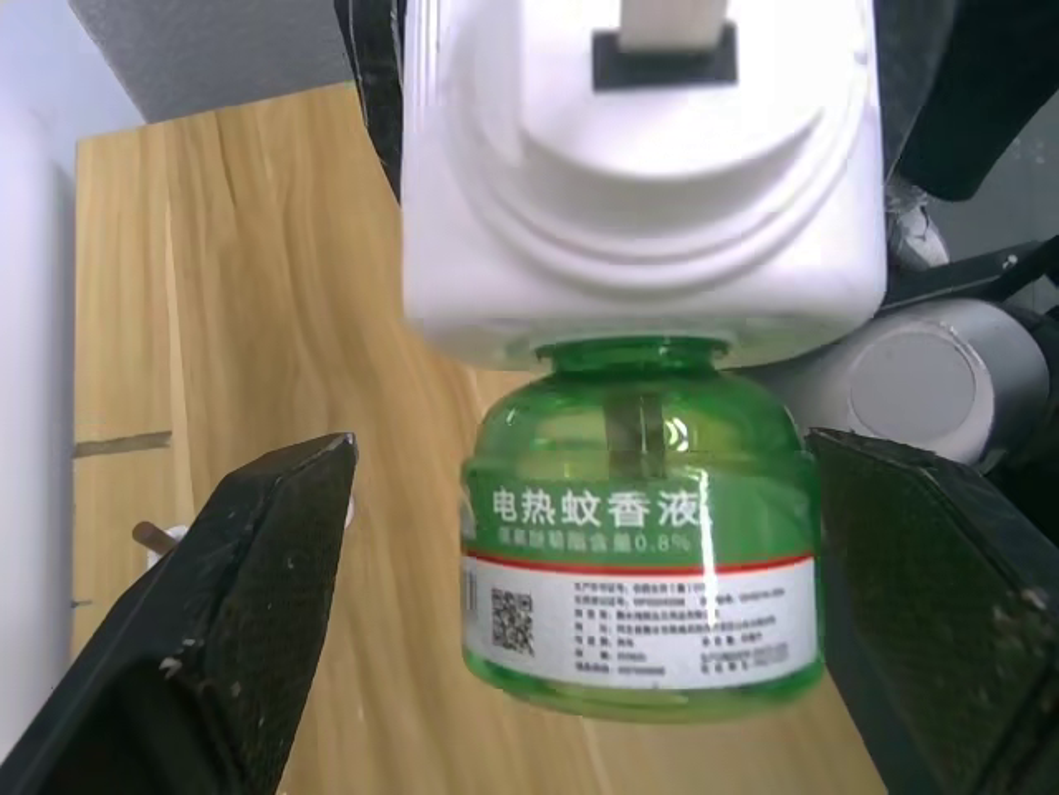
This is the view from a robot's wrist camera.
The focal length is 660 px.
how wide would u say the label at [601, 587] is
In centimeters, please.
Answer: Approximately 2.0 cm.
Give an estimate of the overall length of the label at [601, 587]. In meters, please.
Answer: Best guess, 0.042 m.
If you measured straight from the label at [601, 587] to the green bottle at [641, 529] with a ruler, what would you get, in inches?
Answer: Estimated: 0.3 in.
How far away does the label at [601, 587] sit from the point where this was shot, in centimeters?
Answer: It's roughly 6.9 cm from the lens.
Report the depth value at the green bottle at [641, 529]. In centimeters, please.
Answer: 6.9 cm or so.
